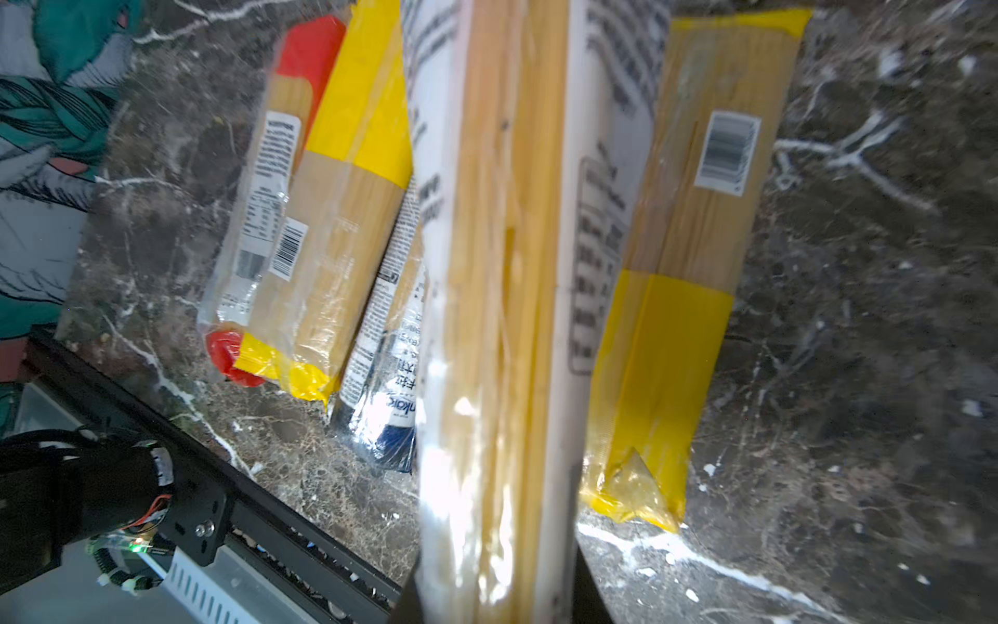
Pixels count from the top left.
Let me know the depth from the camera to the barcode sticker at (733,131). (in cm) 18.2 cm
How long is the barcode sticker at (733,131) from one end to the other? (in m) 0.039 m
